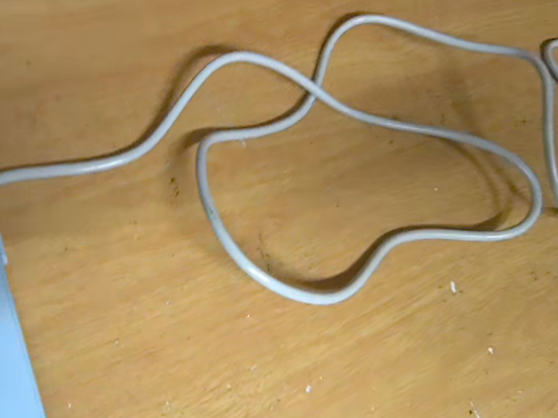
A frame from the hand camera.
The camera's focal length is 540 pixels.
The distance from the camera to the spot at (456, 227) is 17.3 in.
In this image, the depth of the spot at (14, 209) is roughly 12.3 in.
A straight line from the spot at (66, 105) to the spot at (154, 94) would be 2.5 in long.
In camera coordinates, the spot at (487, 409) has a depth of 15.3 in.
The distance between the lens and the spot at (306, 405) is 13.4 in.
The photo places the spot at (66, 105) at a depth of 13.8 in.
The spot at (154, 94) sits 14.9 in from the camera.
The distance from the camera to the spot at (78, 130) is 13.6 in.
